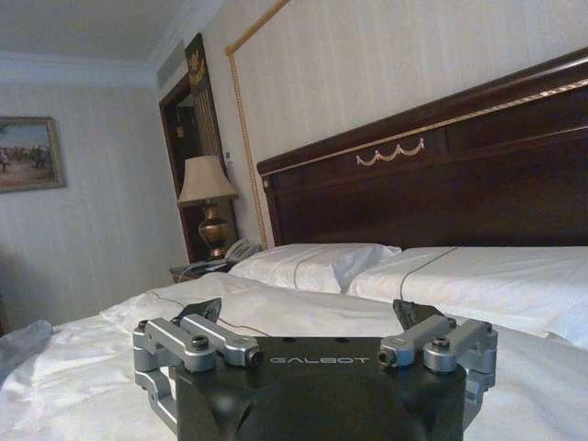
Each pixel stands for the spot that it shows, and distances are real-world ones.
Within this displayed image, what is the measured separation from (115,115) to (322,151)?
2548mm

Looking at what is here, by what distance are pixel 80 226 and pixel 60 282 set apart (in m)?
0.514

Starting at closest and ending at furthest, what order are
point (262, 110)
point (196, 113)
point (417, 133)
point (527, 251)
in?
point (527, 251) → point (417, 133) → point (262, 110) → point (196, 113)

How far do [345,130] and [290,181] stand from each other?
480 mm

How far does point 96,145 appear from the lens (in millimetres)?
3322

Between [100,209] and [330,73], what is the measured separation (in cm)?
259.0

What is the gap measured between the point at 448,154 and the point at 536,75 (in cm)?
34.6

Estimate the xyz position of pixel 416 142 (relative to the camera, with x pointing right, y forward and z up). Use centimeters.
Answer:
(48.5, 137.9, 31.0)

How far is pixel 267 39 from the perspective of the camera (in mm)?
2078

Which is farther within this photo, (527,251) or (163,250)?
(163,250)

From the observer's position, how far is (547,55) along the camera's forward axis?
104.4 centimetres

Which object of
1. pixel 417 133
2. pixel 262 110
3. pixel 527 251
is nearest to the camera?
pixel 527 251

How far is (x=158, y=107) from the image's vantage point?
3666mm

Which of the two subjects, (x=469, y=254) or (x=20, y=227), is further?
(x=20, y=227)

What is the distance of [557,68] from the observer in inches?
39.03

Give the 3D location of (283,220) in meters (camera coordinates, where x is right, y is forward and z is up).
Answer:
(-0.043, 2.205, 0.021)

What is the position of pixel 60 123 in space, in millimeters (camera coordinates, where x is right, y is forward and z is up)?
(-2042, 3156, 886)

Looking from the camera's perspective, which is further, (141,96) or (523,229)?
(141,96)

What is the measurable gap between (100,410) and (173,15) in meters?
2.989

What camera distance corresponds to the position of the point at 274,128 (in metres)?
2.179

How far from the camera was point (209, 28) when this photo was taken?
101.94 inches

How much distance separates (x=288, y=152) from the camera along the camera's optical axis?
201.3 centimetres

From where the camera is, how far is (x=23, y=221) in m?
2.973
